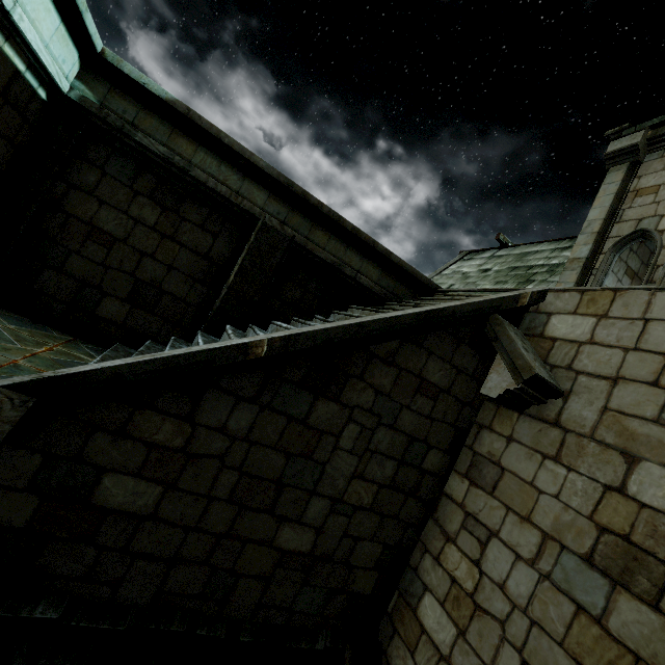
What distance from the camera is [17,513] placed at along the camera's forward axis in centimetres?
287

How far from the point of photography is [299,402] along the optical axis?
3.71 meters

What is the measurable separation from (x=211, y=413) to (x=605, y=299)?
4.69 m

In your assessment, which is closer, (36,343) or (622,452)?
(622,452)

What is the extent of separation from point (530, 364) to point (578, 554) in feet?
6.06

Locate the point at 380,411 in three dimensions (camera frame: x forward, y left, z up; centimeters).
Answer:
(412, -60, -98)

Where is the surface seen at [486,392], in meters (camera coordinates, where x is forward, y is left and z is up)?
(4.13, -1.92, -0.74)

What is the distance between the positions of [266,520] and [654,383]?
4218 mm

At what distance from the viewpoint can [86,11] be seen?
12.6ft

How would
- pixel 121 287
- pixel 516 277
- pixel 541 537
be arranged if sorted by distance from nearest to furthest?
pixel 541 537 → pixel 121 287 → pixel 516 277

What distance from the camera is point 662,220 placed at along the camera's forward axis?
6.04 m

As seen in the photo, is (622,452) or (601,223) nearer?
(622,452)

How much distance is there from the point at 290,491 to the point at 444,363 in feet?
8.16

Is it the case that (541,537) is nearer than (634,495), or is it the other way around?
(634,495)

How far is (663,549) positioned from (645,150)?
25.8 ft

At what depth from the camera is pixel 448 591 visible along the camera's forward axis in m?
3.96

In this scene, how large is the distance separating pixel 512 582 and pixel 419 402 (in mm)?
2037

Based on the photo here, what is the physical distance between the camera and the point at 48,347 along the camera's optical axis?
4125mm

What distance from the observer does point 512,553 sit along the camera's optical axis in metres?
3.59

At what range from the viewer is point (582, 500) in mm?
3285

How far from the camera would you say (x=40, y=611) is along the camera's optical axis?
2.95 m

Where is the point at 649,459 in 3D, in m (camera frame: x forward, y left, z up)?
(3.01, -2.87, -1.15)

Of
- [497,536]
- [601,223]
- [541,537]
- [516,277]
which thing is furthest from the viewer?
[516,277]
